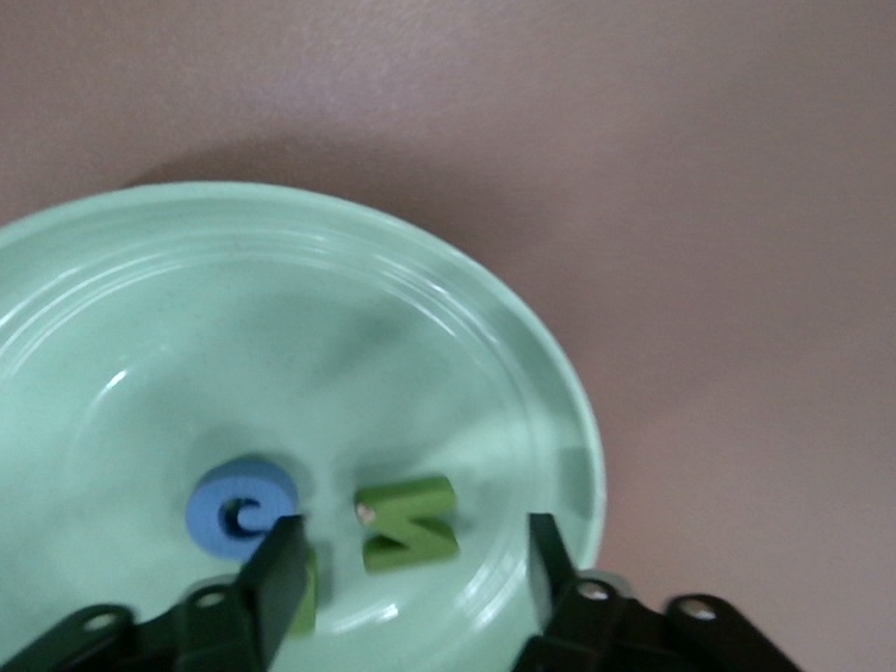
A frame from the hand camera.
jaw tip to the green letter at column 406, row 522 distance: 0.7 centimeters.
